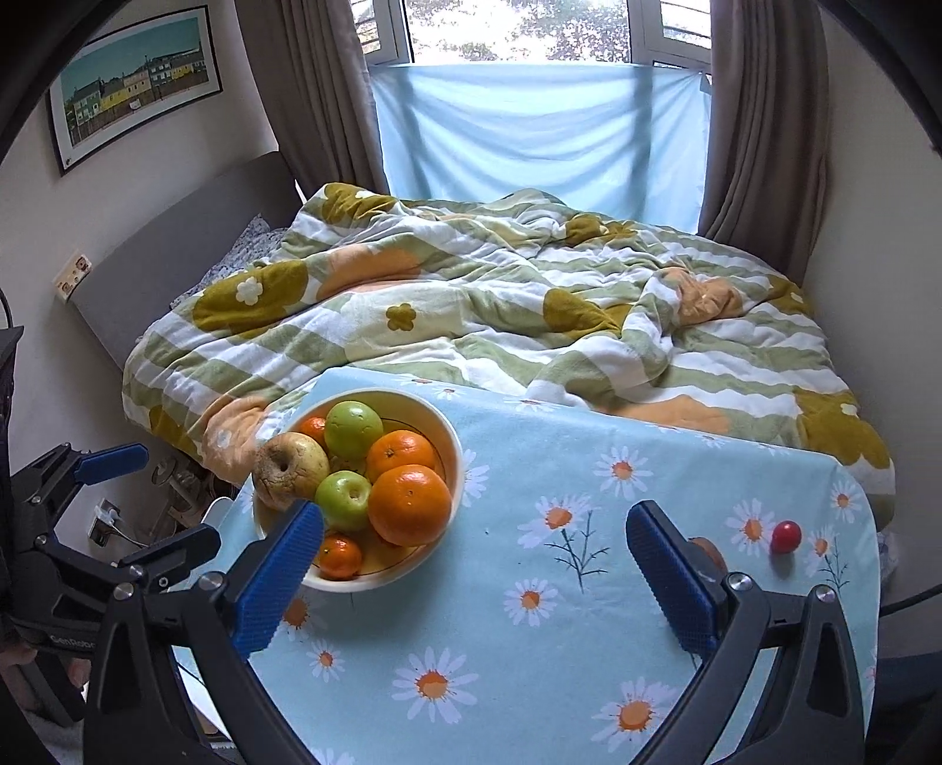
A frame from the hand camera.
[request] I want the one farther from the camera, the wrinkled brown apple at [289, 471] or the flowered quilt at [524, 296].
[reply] The flowered quilt.
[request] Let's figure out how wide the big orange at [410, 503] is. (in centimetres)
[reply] About 5.6 cm.
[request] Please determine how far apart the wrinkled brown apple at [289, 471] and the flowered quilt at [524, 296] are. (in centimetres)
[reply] About 58.6 cm.
